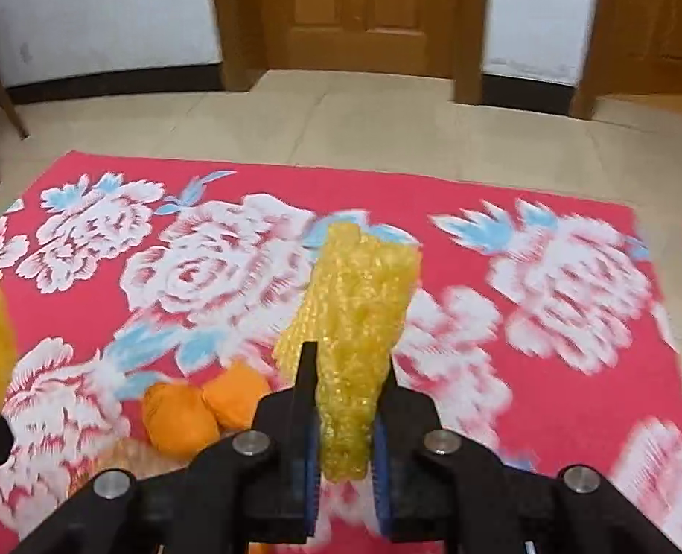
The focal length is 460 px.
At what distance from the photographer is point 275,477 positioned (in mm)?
76

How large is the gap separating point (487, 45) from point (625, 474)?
59.47 inches

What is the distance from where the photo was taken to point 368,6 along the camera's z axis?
1513 mm

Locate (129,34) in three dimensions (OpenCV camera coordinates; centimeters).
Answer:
(-87.2, -97.2, 152.8)

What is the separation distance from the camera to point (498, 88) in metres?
1.458

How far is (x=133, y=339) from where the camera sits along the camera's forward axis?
254 millimetres

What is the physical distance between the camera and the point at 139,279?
0.287 m

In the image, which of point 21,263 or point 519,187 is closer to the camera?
point 21,263

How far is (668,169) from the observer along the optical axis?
1254 mm

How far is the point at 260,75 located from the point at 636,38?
1627mm

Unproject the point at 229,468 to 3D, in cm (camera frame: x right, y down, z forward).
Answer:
(-1.9, 3.4, 7.4)

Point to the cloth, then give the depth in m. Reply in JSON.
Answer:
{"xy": [563, 289], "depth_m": 0.266}

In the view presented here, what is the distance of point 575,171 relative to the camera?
125.1 cm

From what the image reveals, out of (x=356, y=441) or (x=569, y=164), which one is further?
(x=569, y=164)

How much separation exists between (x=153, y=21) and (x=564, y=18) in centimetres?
151.9

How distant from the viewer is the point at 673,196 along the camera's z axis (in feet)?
3.813

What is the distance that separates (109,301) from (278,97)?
150.1 centimetres

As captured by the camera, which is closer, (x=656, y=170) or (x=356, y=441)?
(x=356, y=441)

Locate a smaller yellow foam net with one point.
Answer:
(359,311)
